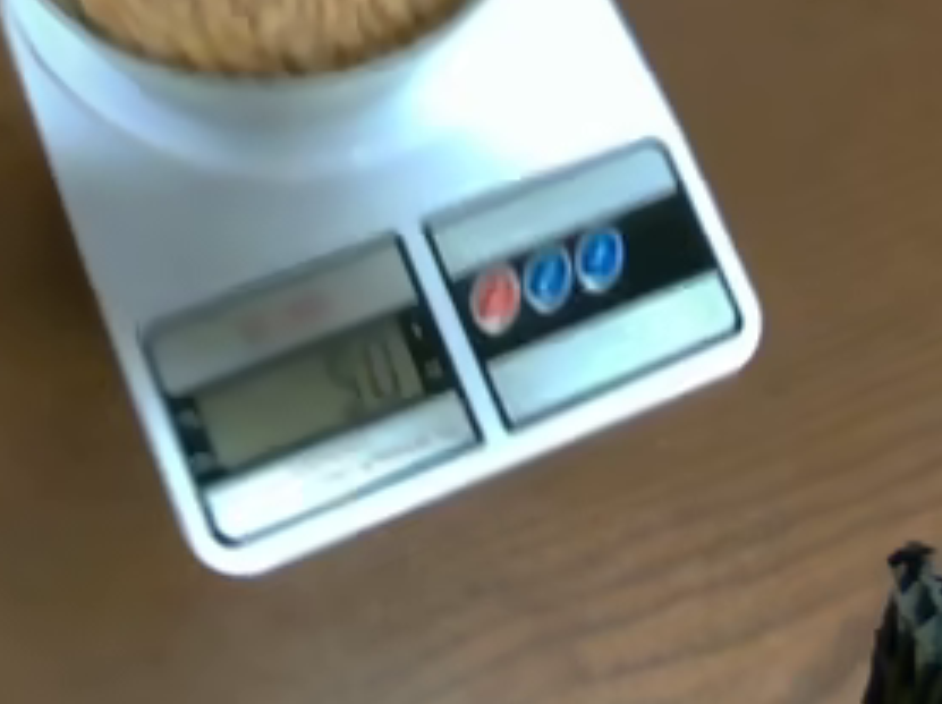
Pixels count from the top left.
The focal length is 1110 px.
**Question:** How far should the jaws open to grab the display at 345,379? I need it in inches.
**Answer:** 0.8in or so.

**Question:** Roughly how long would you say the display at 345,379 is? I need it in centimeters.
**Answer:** My estimate is 5.1cm.

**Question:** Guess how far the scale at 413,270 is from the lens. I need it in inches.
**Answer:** 10.7in.

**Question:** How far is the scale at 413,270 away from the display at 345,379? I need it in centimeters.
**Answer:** Looks like 3.2cm.

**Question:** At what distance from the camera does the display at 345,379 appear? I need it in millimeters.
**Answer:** About 265mm.

